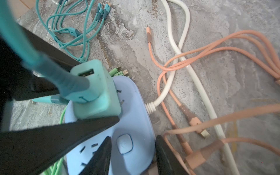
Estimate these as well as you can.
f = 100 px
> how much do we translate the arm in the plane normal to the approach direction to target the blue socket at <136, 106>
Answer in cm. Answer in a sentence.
To aim the arm at the blue socket at <136, 106>, jog it 0.5 cm right and 2.2 cm up.
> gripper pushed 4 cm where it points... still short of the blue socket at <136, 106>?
nope
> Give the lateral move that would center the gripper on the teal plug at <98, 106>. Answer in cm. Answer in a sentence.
Taken left-right from the claw, the teal plug at <98, 106> is located 2.2 cm left.
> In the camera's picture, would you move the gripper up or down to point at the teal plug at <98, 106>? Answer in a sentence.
In this camera frame, the fingers aim at the teal plug at <98, 106> once they move up.
